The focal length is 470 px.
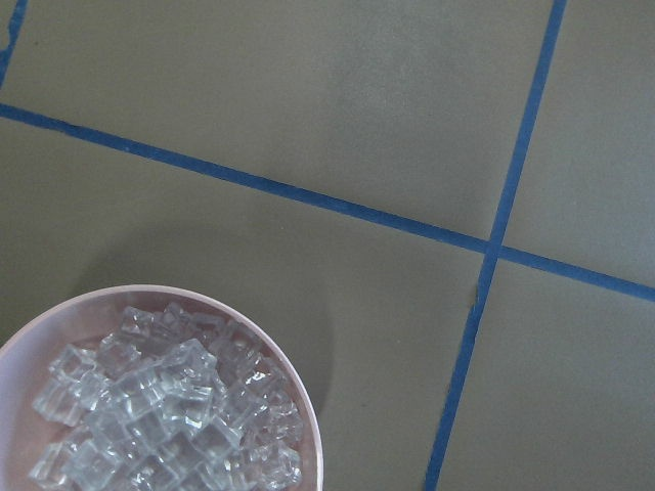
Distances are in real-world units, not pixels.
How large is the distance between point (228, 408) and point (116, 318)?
0.308ft

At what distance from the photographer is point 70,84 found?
1.198ft

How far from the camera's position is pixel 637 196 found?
1.194ft

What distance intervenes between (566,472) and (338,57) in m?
0.359

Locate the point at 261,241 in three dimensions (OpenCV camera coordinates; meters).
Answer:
(-0.051, -0.002, 0.359)

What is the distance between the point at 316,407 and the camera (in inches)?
13.91

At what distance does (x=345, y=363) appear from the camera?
0.355 m

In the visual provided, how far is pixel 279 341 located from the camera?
1.165ft

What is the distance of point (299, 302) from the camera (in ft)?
1.171

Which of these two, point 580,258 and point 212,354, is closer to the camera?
point 212,354

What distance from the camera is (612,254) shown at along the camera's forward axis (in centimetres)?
36.1

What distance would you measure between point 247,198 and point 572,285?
256 mm

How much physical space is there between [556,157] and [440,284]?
0.439 feet

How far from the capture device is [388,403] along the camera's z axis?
1.159 ft

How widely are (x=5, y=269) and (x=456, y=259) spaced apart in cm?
34.2

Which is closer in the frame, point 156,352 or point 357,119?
point 156,352

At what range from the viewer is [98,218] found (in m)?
0.359

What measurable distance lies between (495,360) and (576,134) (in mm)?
185

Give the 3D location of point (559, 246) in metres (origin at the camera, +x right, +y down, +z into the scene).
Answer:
(0.176, 0.002, 0.361)

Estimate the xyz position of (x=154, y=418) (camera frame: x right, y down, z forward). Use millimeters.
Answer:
(-108, 108, 292)
